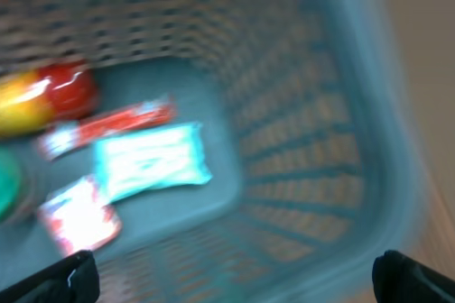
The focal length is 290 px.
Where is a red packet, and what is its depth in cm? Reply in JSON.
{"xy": [78, 215], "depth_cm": 33.1}
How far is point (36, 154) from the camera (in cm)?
34.7
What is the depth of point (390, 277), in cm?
9.1
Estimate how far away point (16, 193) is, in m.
0.334
